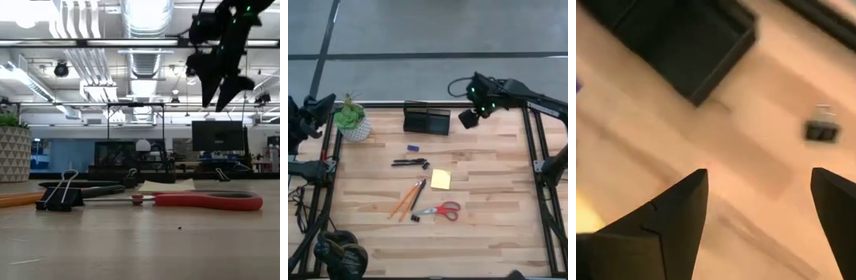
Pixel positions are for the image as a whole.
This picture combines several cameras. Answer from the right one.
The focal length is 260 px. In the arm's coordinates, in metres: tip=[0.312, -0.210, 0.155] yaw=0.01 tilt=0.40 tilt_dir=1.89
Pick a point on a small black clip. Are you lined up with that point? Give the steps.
Small black clip: pixel (822, 130)
Where the gripper would land: (771, 160)
Gap right in the picture ~ 0.053 m
Gap up in the picture ~ 0.031 m
Picture right, in the arm's axes = (cos(yaw), sin(yaw)) = (cos(0.01), sin(0.01)) = (1.000, 0.010)
Picture up, in the arm's axes = (-sin(yaw), cos(yaw)) = (-0.010, 1.000)
Move = gap right * picture right + gap up * picture up = 0.053 * (1.000, 0.010) + 0.031 * (-0.010, 1.000) = (0.053, 0.032) m
Target = tip + move = (0.312, -0.210) + (0.053, 0.032) = (0.365, -0.178) m
Length of the move = sqrt(0.053**2 + 0.032**2) = 0.062 m
Lined up (within 0.02 m)? 0.062 >= 0.02, so no
